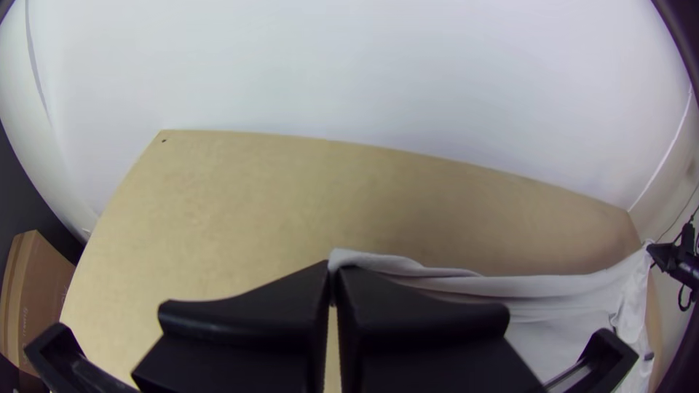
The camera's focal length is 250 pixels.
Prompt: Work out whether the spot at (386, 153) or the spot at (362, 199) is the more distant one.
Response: the spot at (386, 153)

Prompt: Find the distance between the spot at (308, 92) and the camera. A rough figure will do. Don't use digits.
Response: two hundred seventy-seven millimetres

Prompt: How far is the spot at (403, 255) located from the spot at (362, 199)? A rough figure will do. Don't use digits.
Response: seventy-one millimetres

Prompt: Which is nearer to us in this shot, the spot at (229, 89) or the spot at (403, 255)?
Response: the spot at (403, 255)

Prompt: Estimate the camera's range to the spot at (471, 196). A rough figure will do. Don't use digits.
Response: two hundred eighty millimetres

